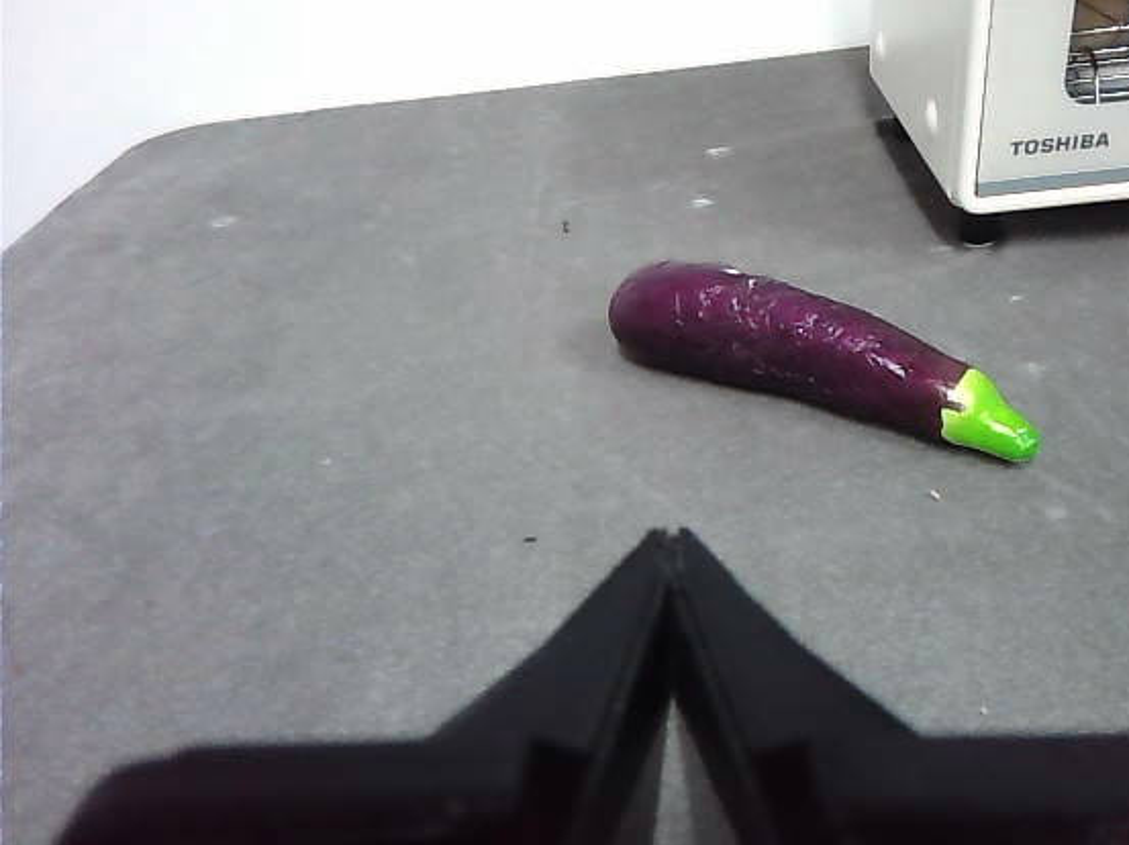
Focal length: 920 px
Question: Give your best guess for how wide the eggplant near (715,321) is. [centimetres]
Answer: roughly 3.7 centimetres

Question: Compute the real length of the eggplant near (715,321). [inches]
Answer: roughly 6.1 inches

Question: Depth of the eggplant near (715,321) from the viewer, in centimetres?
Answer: roughly 34.9 centimetres

